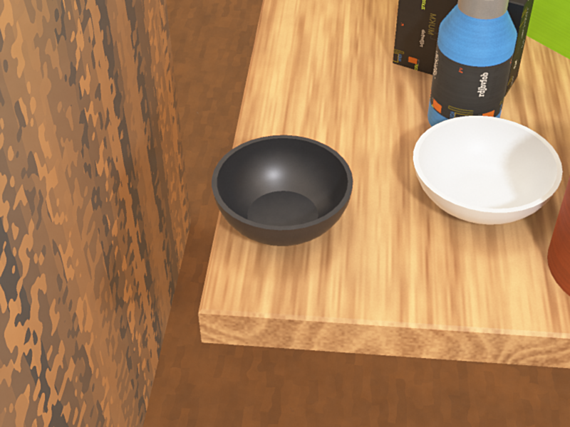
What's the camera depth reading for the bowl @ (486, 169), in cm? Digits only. 56
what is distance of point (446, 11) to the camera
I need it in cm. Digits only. 60
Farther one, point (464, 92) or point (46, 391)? point (46, 391)
